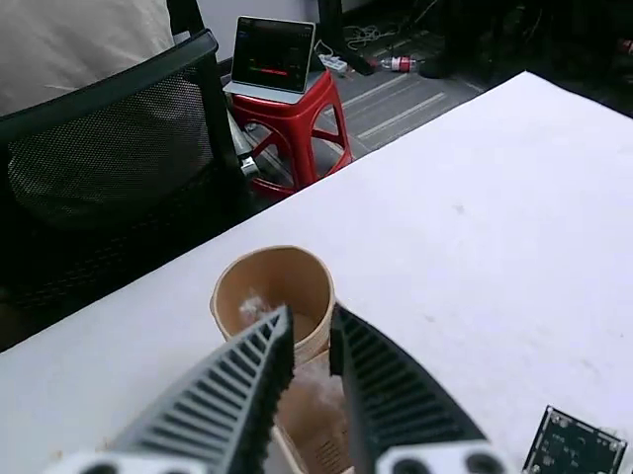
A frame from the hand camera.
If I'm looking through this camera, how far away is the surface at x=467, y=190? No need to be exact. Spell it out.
Fifty-five centimetres
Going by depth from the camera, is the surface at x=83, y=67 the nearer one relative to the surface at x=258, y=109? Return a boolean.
True
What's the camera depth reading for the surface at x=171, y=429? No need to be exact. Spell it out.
Nine centimetres
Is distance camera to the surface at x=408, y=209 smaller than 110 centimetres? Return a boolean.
True
